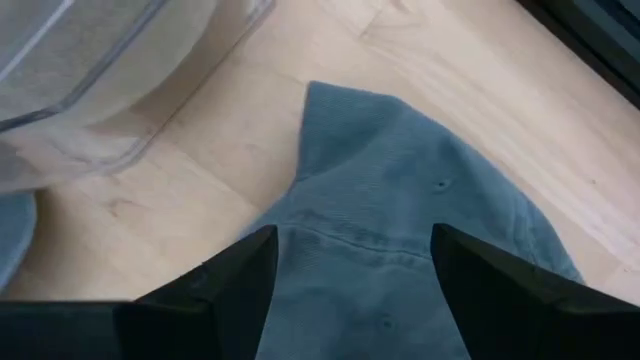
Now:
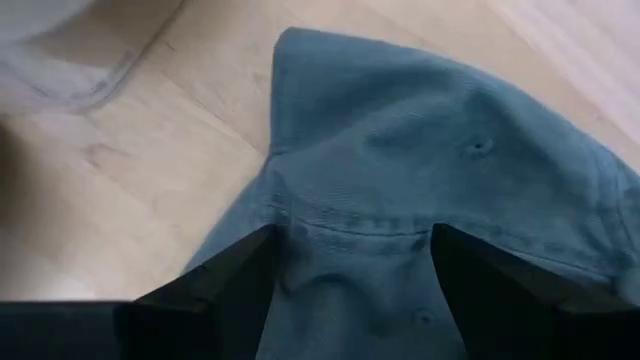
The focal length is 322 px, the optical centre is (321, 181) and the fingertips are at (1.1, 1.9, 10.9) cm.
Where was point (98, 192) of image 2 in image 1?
[116, 237]
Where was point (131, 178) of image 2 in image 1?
[144, 226]
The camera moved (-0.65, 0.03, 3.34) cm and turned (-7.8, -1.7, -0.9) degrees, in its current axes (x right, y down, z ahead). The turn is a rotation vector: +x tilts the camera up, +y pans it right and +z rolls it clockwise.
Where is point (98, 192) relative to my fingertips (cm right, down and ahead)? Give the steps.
Match in image 1: (116, 237)
Lens distortion: small
Without the rotation = (116, 237) rotated by (7.8, 1.7, 0.9) degrees = (131, 189)
Parallax in x = 131 - 98 = 33 px
Pixels from centre = 131 - 321 = -190 px
Depth = (focal length × move right - pixels from centre × move ahead) / parallax = (322 × (-0.65) - (-190) × 3.34) / 33 = (-209.3 - (-634.6)) / 33 = 425.3 / 33 = 12.9 cm
Right of the camera = (x - centre x) × depth / focal length = (98 - 321) × 12.9 / 322 = -8.9 cm
Down from the camera = (y - centre y) × depth / focal length = (192 - 181) × 12.9 / 322 = 0.4 cm
Offset = (right, down, depth) - fingertips = (-8.9, 0.4, 12.9) - (1.1, 1.9, 10.9) = (-10.0, -1.5, 2.0) cm
Between the fingers? no
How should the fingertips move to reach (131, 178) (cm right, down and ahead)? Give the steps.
Match in image 1: (144, 226)
Lens distortion: small
Without the rotation = (144, 226) rotated by (7.8, 1.7, 0.9) degrees = (157, 179)
Parallax in x = 157 - 131 = 26 px
Pixels from centre = 157 - 321 = -164 px
Depth = (focal length × move right - pixels from centre × move ahead) / parallax = (322 × (-0.65) - (-164) × 3.34) / 26 = (-209.3 - (-547.76)) / 26 = 338.46 / 26 = 13.0 cm
Right of the camera = (x - centre x) × depth / focal length = (131 - 321) × 13.0 / 322 = -7.7 cm
Down from the camera = (y - centre y) × depth / focal length = (178 - 181) × 13.0 / 322 = -0.1 cm
Offset = (right, down, depth) - fingertips = (-7.7, -0.1, 13.0) - (1.1, 1.9, 10.9) = (-8.8, -2.0, 2.1) cm
Between the fingers? no
